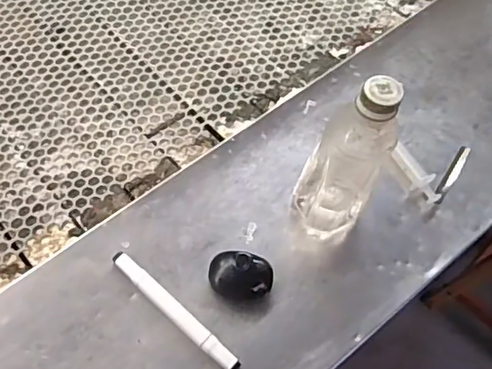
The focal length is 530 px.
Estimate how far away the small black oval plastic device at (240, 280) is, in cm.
49.2
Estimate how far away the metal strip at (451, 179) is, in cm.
55.9
